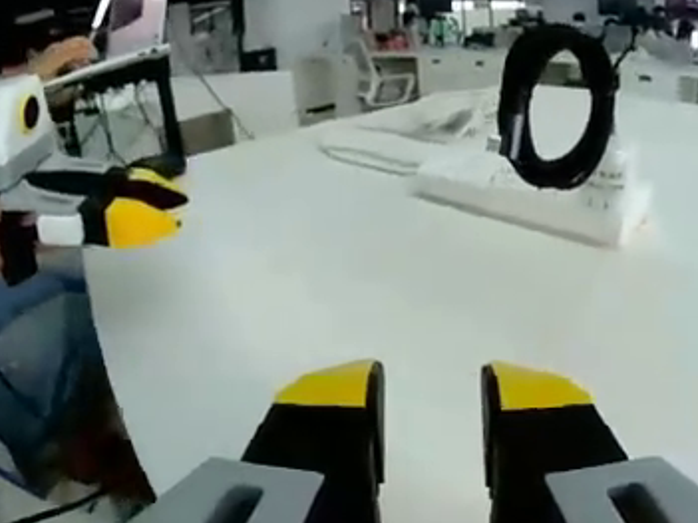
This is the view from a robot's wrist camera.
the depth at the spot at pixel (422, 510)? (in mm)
134 mm
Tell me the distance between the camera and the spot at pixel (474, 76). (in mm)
2575 mm
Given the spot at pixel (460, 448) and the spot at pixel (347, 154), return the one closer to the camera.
The spot at pixel (460, 448)
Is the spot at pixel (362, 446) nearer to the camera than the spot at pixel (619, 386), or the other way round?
The spot at pixel (362, 446)
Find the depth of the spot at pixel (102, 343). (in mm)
236 mm
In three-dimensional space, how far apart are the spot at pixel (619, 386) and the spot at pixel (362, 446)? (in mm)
146 mm
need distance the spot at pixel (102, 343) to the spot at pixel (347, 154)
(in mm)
404 mm
